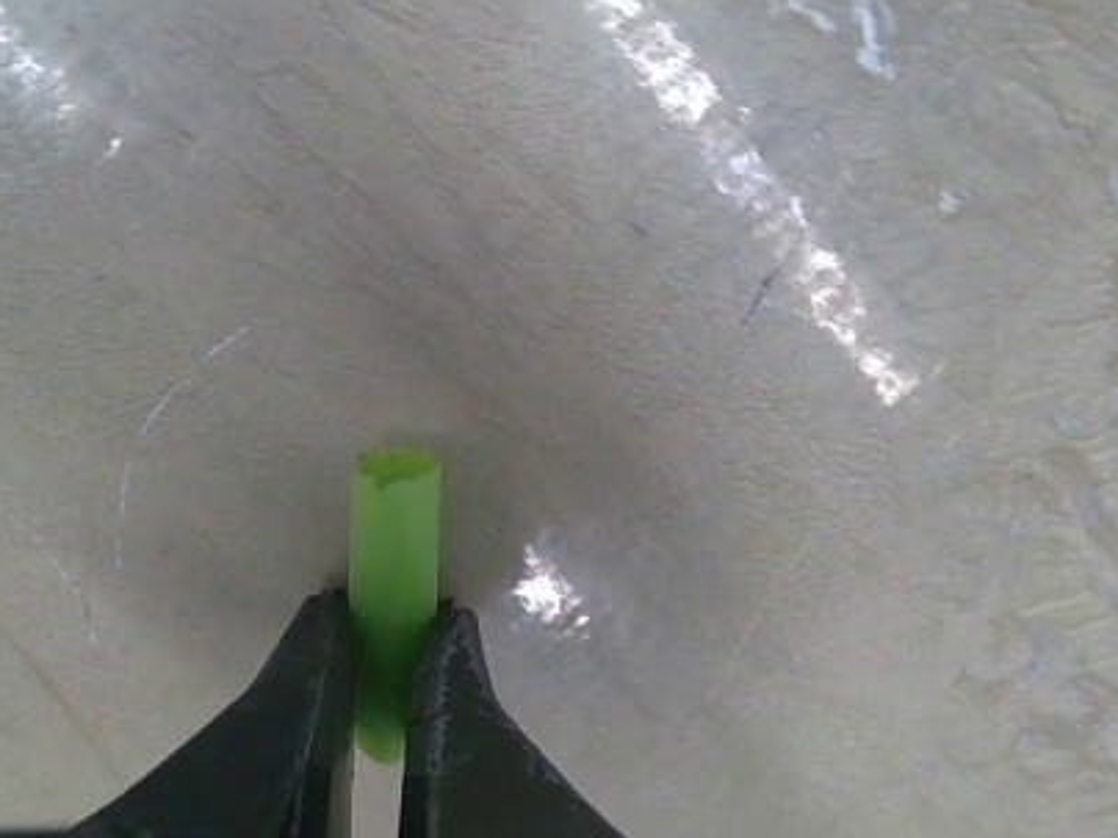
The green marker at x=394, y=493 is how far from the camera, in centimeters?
13.0 cm
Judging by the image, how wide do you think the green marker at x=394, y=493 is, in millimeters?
11 mm
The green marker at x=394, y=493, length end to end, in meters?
0.041 m
